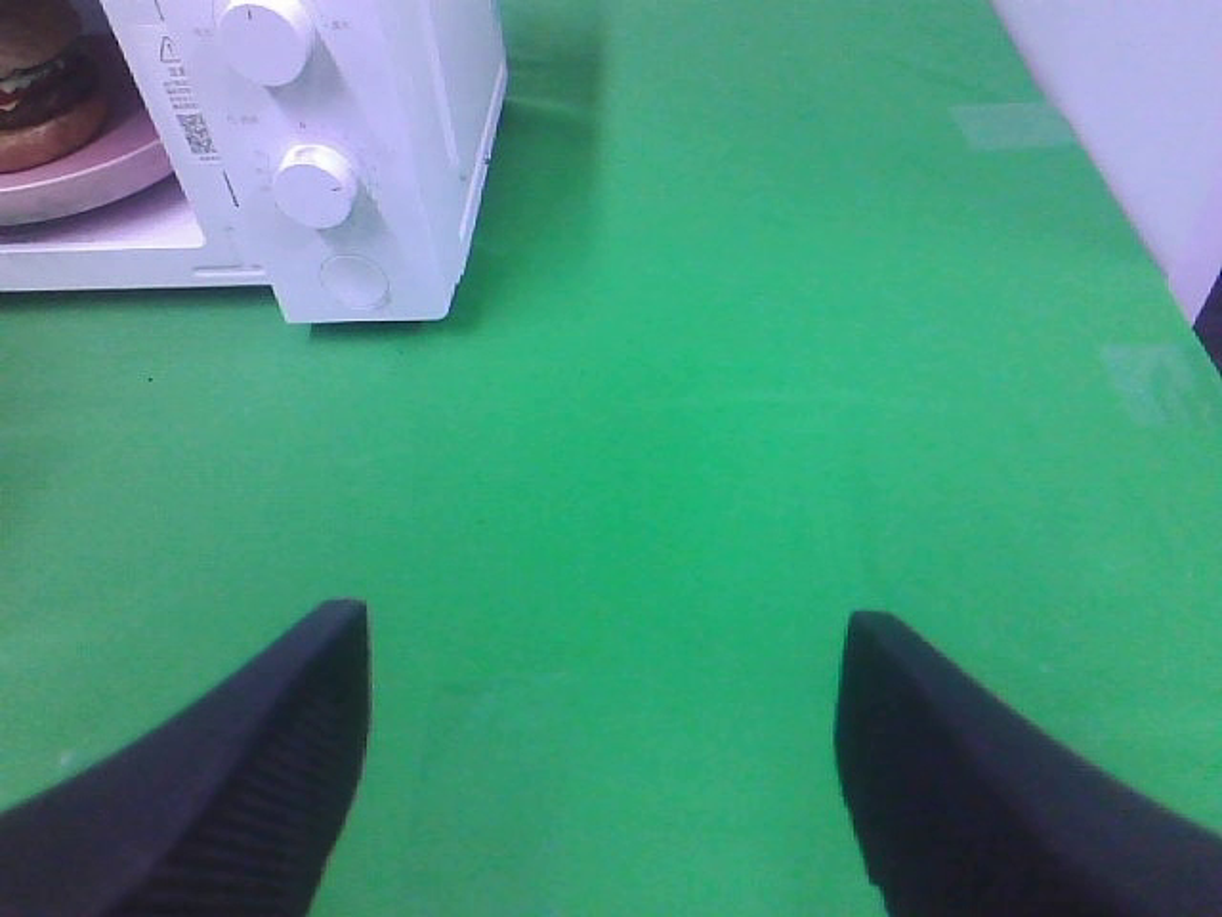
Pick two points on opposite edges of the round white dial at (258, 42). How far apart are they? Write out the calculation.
Physical size: about 3.8 cm
Edges: (220, 42), (314, 42)
Size in pixels = 314 - 220 = 94 px
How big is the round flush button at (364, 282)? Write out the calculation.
Physical size: about 3.4 cm
Edges: (323, 282), (388, 282)
Size in pixels = 388 - 323 = 65 px
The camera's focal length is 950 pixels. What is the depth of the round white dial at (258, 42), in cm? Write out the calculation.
Distance = focal length * physical size / size in pixels = 950 * 3.8 / 94 = 38.4 cm
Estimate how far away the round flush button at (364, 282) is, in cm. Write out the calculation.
Distance = focal length * physical size / size in pixels = 950 * 3.4 / 65 = 49.7 cm
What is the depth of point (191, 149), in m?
0.45
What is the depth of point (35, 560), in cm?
45.5
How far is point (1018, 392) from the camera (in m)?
0.49
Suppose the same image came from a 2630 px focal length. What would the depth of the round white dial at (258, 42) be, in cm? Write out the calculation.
Distance = focal length * physical size / size in pixels = 2630 * 3.8 / 94 = 106.3 cm
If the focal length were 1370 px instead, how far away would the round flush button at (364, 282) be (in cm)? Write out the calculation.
Distance = focal length * physical size / size in pixels = 1370 * 3.4 / 65 = 71.7 cm
